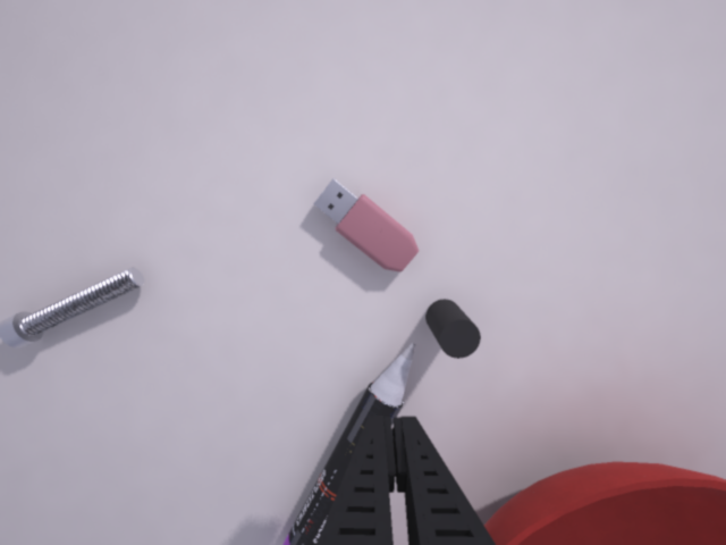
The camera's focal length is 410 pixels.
> Gripper-frame vertical error to the marker at 329,481?
1. 58 millimetres down
2. 58 millimetres up
1.
> How far must the jaws travel forward to reach the level of the bolt at 68,308?
1. 21 millimetres
2. 40 millimetres
2.
> How far left or right, up or down, and forward or back must the fingertips move to reach the plug at 368,227?
1. 7 millimetres to the left; 44 millimetres down; 53 millimetres forward
2. 7 millimetres to the left; 44 millimetres up; 53 millimetres forward
2.
> Which way is the bolt at 68,308 from the fingertips, left or right, and how far?
1. 117 millimetres to the right
2. 117 millimetres to the left
2.
> Depth estimate for the marker at 329,481, please.
1. 265 millimetres
2. 168 millimetres
2.
> I'm trying to aim at point 714,210 — tell me the sideways and up/down shift.
1. 134 millimetres to the right; 46 millimetres up
2. 134 millimetres to the right; 46 millimetres down
3. 134 millimetres to the left; 46 millimetres up
4. 134 millimetres to the left; 46 millimetres down
1.
